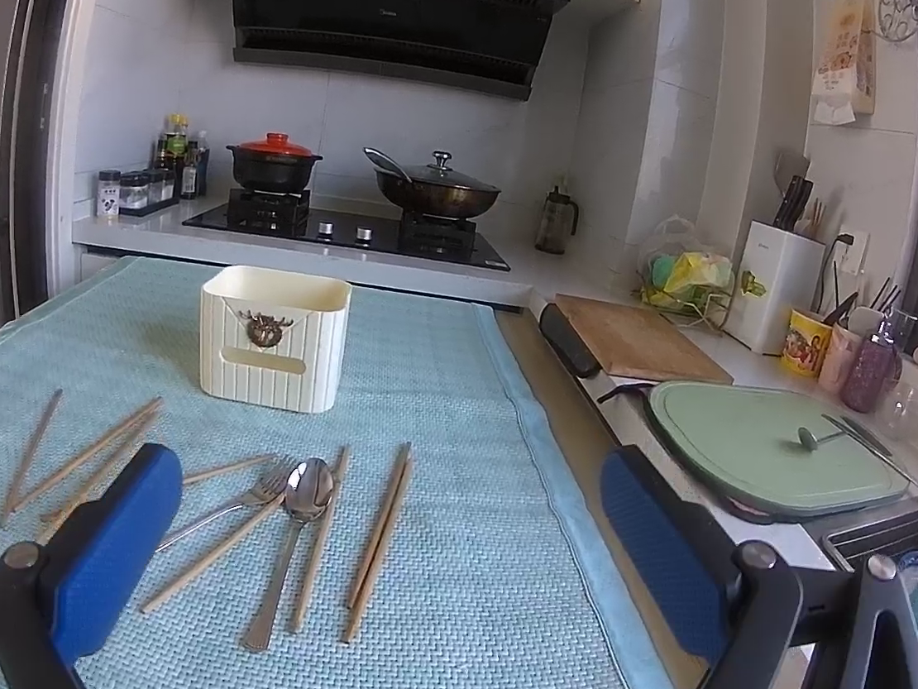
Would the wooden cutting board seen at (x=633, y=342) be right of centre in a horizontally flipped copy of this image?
no
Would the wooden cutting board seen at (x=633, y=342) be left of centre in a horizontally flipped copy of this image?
yes
